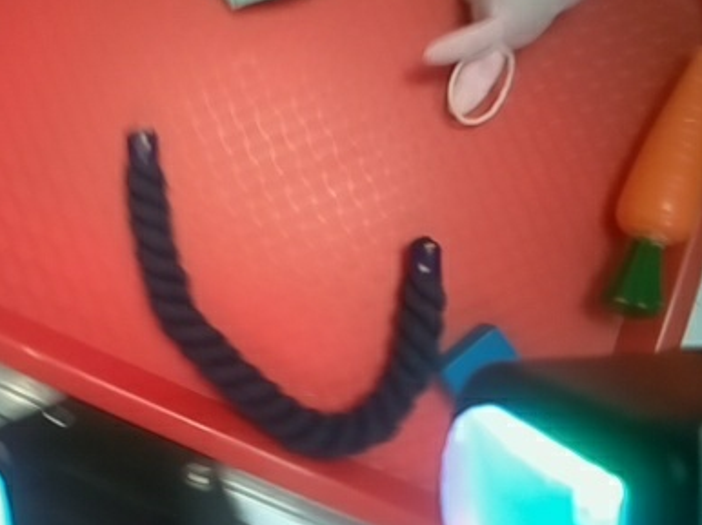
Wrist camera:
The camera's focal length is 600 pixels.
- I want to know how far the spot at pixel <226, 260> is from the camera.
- around 9.5 inches
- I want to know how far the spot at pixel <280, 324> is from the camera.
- around 9.6 inches
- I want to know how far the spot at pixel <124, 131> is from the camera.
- around 9.3 inches
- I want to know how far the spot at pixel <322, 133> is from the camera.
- around 9.9 inches
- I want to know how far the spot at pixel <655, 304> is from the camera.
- around 10.1 inches
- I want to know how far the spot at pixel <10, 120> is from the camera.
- around 8.9 inches
